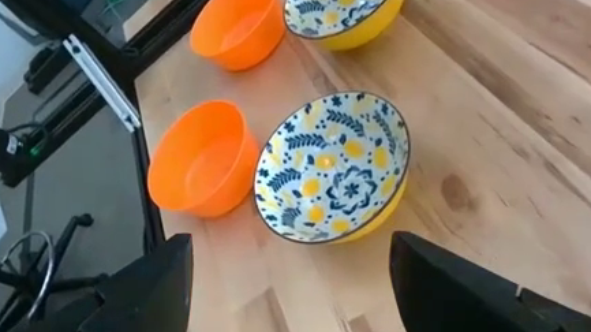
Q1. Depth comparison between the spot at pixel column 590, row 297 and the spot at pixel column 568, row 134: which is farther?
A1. spot at pixel column 568, row 134

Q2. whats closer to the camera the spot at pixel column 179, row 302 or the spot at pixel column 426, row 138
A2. spot at pixel column 179, row 302

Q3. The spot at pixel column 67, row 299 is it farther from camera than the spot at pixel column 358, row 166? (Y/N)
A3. Y

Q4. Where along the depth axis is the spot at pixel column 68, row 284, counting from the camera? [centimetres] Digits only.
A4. 177.3

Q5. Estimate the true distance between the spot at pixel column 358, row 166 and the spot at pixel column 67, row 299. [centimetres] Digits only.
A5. 184.5

